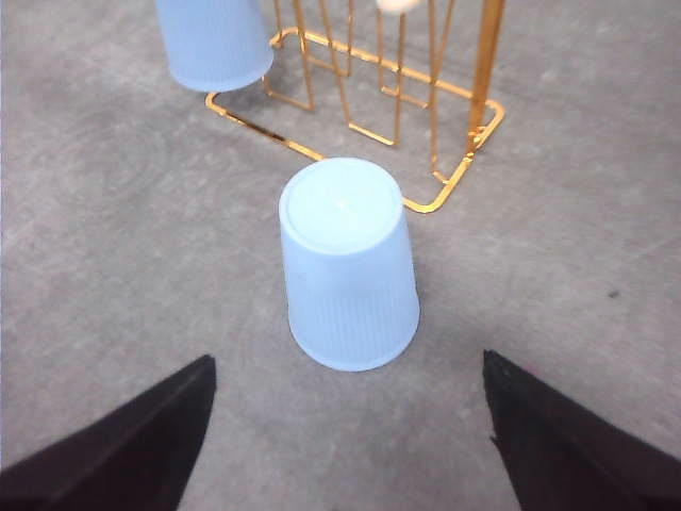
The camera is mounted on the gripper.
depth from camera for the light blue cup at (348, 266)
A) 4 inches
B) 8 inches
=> B
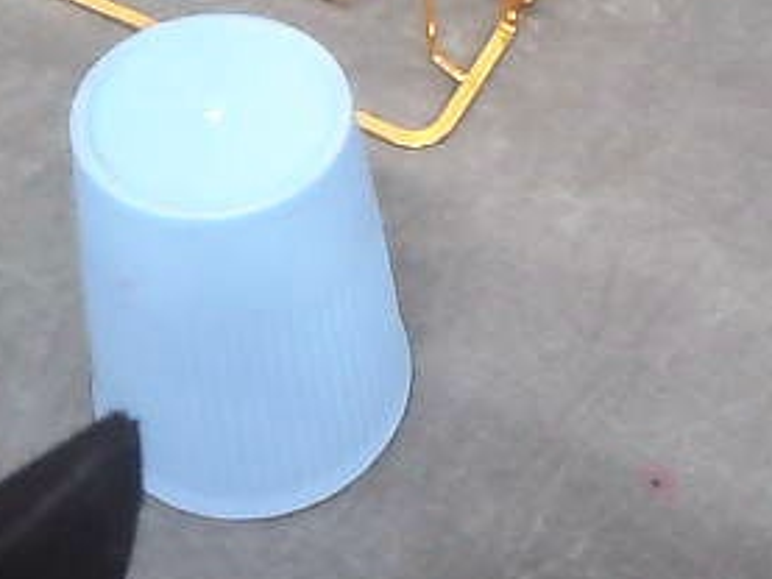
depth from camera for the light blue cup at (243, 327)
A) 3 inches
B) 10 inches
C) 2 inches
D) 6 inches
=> B
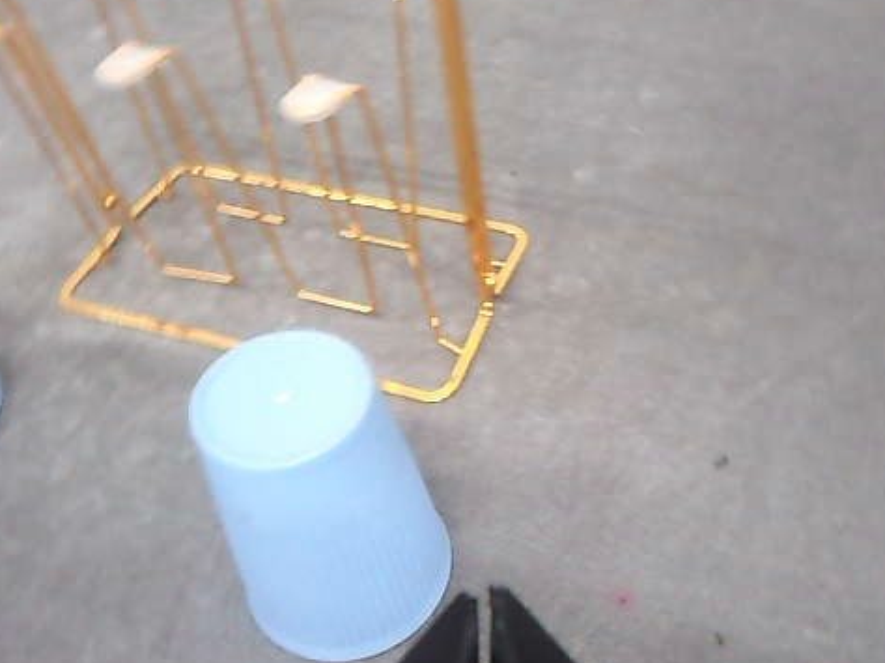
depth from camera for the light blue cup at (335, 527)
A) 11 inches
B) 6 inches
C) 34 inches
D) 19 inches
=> A
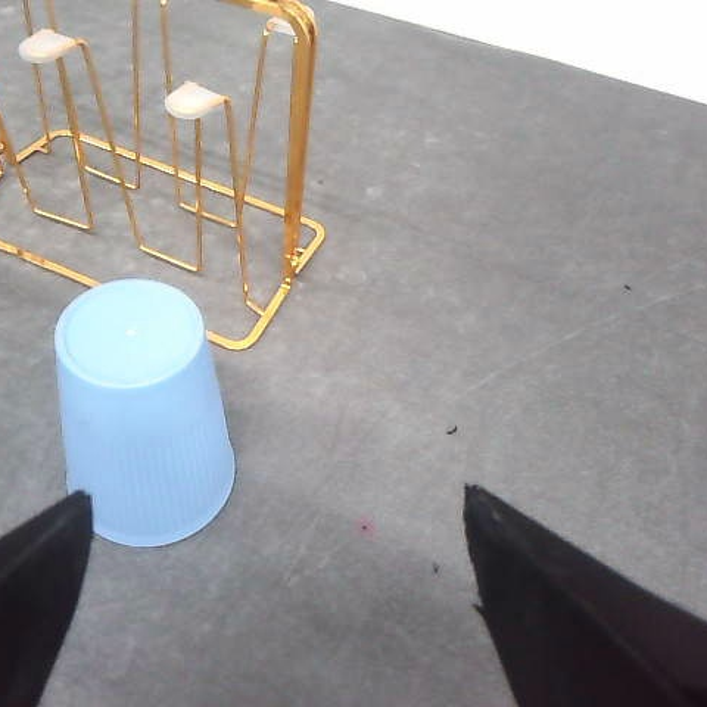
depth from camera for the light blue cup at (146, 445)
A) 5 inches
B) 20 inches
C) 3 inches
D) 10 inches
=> D
